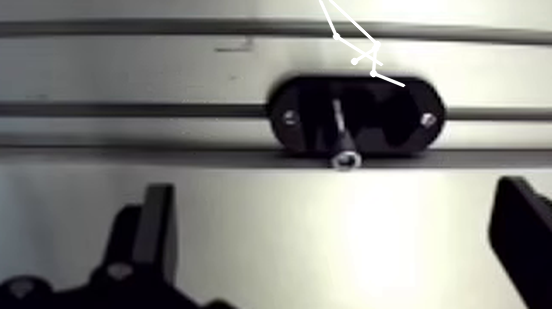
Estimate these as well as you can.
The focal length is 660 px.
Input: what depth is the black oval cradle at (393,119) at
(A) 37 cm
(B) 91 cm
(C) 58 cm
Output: (A)
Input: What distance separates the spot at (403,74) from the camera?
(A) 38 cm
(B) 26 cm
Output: (A)
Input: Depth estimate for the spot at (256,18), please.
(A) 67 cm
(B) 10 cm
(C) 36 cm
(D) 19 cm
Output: (C)
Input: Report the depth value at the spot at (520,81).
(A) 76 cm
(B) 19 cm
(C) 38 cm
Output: (C)
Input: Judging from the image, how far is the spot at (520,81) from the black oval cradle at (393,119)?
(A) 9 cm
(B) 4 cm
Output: (A)
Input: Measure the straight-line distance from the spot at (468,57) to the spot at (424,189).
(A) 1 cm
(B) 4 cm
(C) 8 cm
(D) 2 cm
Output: (C)
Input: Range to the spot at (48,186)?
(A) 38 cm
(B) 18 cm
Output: (A)
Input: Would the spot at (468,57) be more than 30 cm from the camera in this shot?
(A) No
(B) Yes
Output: (B)
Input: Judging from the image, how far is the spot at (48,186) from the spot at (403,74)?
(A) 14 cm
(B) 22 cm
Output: (B)
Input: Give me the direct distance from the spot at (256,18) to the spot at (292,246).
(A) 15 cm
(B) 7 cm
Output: (A)
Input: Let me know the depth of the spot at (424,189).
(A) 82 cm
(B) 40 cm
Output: (B)
